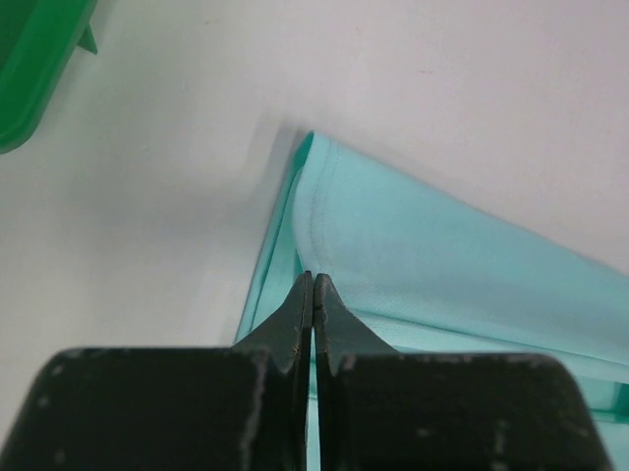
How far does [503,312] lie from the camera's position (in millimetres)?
266

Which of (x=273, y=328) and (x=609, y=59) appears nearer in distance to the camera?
(x=273, y=328)

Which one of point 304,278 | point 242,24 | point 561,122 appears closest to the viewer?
point 304,278

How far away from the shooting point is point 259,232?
0.211 metres

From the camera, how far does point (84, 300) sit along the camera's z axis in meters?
0.178

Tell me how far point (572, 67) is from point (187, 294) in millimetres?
343

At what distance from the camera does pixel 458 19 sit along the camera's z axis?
0.867 ft

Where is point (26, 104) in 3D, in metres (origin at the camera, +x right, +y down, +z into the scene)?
(-0.089, -0.039, 0.116)

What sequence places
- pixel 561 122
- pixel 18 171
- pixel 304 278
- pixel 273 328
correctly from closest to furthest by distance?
pixel 273 328
pixel 304 278
pixel 18 171
pixel 561 122

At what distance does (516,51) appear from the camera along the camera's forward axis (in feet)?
0.941

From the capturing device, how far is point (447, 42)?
260mm

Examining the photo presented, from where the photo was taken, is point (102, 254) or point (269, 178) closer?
point (102, 254)

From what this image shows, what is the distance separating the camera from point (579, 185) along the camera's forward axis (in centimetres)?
32.0

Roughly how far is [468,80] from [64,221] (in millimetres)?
262

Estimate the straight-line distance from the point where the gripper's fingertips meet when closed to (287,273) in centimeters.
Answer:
6.7

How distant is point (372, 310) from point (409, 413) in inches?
7.47

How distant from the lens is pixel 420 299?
232 millimetres

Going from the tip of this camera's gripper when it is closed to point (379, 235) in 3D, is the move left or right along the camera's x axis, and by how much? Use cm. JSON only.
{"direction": "right", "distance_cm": 3.9}

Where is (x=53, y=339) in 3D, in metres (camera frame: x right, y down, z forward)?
(-0.120, 0.048, 0.173)

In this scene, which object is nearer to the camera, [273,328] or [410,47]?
[273,328]

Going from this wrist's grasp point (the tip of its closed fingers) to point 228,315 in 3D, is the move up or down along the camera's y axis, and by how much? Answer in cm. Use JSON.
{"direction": "down", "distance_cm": 2.6}

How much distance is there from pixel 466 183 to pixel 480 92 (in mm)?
67

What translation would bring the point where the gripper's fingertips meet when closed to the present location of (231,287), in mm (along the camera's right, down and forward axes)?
(-44, 11, 56)

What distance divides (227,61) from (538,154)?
0.243 meters

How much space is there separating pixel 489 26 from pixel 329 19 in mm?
130

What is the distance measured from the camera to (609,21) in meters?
0.327

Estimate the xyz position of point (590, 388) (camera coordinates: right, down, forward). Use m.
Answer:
(0.232, 0.132, 0.321)
